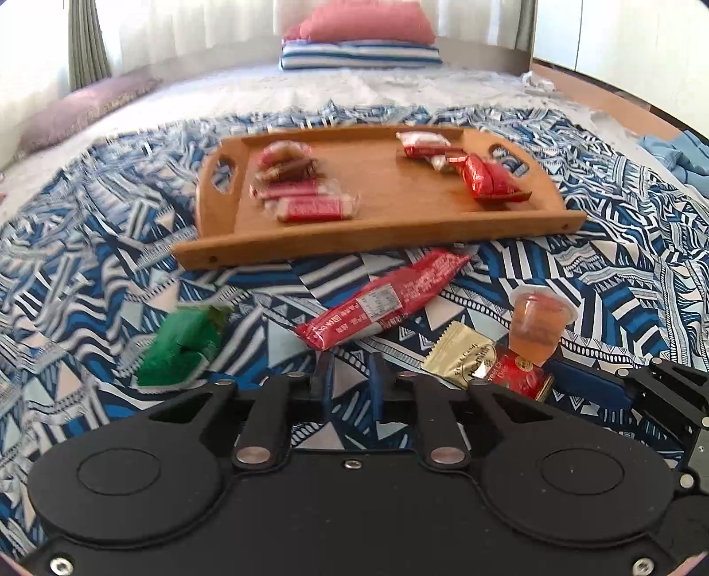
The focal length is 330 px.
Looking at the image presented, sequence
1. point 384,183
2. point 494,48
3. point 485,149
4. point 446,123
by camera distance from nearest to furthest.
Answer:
point 384,183 → point 485,149 → point 446,123 → point 494,48

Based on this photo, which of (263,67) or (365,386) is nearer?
(365,386)

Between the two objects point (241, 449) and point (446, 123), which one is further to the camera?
point (446, 123)

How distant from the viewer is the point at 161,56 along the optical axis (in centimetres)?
115.2

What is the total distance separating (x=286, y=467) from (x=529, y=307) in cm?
16.4

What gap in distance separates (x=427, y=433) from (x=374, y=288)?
13.6 cm

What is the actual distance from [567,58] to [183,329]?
5.335 ft

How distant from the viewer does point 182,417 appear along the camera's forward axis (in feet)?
0.24

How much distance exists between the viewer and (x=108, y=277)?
0.667 ft

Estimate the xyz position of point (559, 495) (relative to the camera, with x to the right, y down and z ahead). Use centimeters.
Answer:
(3.8, 3.9, 4.1)

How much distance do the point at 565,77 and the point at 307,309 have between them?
156.4 centimetres

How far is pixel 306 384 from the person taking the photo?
0.10 metres

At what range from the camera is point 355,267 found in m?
0.24

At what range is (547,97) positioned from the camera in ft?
2.92

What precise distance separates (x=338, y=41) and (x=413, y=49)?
29.6 centimetres

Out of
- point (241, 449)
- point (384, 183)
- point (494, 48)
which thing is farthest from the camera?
point (494, 48)

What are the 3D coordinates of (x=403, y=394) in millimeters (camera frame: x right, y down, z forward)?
(15, 35, 95)

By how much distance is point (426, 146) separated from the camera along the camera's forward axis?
36.1 cm

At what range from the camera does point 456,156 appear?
339 mm

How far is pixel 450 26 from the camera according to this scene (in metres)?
1.25

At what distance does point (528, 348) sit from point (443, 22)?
1735mm

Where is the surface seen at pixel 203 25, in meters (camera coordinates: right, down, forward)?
(-0.712, -1.211, 1.106)

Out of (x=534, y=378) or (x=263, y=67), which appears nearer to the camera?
(x=534, y=378)
